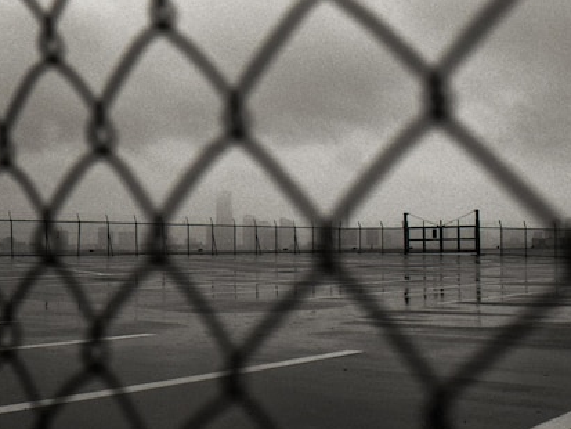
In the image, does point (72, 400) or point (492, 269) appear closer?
point (72, 400)

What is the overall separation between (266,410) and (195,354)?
1879mm

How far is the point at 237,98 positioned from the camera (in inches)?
49.4

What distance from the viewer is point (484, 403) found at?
13.3 ft

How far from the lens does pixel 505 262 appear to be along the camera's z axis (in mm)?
28528

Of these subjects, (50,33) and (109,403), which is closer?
(50,33)

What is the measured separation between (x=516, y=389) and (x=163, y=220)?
3.48 meters

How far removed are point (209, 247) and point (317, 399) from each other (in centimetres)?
4314

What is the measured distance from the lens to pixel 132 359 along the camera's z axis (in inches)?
217

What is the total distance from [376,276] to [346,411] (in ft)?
45.1

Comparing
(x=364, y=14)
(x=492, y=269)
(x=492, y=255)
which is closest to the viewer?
(x=364, y=14)

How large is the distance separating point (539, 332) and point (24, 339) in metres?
4.51

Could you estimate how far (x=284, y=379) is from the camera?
15.5ft

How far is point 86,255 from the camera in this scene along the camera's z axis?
43140 mm

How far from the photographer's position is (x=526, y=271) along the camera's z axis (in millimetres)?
19735

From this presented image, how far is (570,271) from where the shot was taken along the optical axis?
904 millimetres

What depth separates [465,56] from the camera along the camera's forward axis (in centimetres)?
95

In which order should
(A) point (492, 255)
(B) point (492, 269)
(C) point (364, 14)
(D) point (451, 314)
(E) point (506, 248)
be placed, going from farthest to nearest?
(E) point (506, 248) > (A) point (492, 255) > (B) point (492, 269) > (D) point (451, 314) > (C) point (364, 14)

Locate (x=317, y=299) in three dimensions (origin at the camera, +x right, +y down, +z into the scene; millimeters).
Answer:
(432, 1159, 10514)

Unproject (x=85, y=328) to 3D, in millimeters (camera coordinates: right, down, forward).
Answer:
(-1914, 1089, 7317)

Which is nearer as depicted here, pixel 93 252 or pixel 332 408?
pixel 332 408

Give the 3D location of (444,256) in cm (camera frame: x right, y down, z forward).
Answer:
(744, 198, 3628)

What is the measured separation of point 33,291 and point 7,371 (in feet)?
24.7
